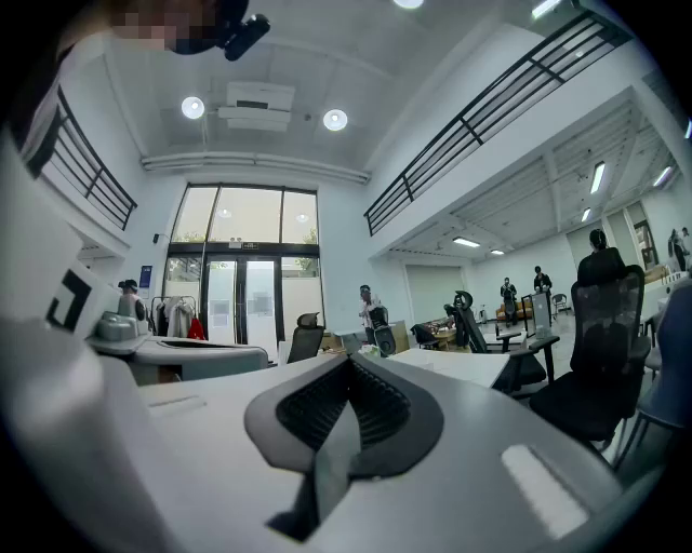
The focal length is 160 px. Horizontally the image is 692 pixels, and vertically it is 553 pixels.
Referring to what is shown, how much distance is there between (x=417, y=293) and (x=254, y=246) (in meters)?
4.280

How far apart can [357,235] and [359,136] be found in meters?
2.599

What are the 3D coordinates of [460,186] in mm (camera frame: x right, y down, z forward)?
(1480, -1167, 1755)

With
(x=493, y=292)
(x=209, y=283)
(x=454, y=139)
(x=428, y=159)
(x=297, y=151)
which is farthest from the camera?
(x=493, y=292)

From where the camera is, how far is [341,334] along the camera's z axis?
2.905 m

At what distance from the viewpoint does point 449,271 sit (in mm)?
5110

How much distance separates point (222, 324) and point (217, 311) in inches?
10.81

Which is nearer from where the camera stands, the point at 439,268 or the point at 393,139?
the point at 393,139

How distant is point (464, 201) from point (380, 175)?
2.583m

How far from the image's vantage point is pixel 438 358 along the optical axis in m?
0.845

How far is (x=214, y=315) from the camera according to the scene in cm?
264.7

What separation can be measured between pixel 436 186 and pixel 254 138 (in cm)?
431.5

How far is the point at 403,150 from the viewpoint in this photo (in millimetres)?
2922

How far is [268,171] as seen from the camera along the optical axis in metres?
3.453

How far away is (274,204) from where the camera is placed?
3.686 meters

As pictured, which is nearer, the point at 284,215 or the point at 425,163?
the point at 425,163

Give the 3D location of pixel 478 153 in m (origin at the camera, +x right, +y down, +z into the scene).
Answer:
(1.620, -1.502, 1.422)

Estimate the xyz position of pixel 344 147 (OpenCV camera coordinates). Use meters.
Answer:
(-0.103, -3.406, 3.723)

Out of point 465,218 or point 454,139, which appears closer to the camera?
point 454,139

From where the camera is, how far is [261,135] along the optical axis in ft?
9.881

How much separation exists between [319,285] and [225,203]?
10.094ft

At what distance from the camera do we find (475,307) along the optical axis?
506.4 centimetres

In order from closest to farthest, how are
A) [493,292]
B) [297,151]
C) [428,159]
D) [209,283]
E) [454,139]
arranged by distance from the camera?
[454,139], [428,159], [209,283], [297,151], [493,292]
